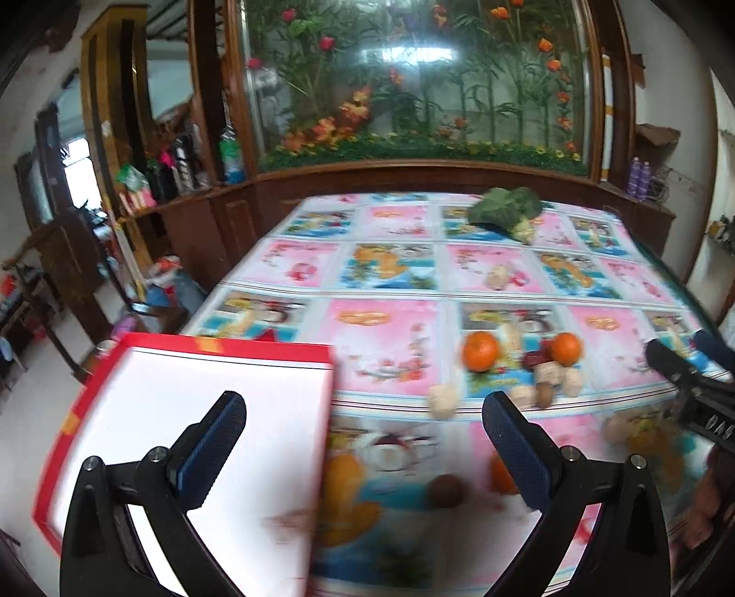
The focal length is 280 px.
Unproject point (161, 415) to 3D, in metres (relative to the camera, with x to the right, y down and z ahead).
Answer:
(-0.183, 0.095, 0.195)

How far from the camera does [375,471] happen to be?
0.173m

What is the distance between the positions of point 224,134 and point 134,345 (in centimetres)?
132.2

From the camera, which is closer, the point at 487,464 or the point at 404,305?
the point at 487,464

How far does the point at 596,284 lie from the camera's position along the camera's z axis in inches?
12.31

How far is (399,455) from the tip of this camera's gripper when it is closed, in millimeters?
88

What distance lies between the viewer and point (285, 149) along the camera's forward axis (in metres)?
1.231

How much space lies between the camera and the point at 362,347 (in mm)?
270

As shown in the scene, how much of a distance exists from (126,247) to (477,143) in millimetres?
2258

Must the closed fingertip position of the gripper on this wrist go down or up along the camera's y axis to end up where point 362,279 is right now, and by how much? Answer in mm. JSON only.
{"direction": "up", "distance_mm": 75}

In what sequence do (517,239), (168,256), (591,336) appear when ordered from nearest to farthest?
(591,336) < (517,239) < (168,256)

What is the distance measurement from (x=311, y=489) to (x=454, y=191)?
1320mm

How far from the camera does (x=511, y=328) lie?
10.54 inches

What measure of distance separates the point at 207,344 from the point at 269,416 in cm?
9.9

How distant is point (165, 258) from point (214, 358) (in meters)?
1.848

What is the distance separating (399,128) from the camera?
113.4 centimetres

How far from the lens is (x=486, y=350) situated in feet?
0.711

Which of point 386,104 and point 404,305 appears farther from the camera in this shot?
point 386,104

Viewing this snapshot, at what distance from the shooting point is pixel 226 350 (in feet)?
0.799

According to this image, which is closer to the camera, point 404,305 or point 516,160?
point 404,305

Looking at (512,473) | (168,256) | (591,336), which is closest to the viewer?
(512,473)

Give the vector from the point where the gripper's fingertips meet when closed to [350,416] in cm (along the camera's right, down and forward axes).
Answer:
(-1.1, 4.8, 8.1)

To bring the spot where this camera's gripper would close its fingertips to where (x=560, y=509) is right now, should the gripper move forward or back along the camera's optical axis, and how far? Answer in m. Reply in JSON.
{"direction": "back", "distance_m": 0.089}

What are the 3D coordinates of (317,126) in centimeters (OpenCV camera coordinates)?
(-22.8, -88.2, 113.4)

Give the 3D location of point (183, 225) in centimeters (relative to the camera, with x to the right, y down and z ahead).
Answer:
(-101.7, -47.9, 130.3)

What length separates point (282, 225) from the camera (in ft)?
1.718

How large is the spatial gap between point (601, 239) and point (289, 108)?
138.5cm
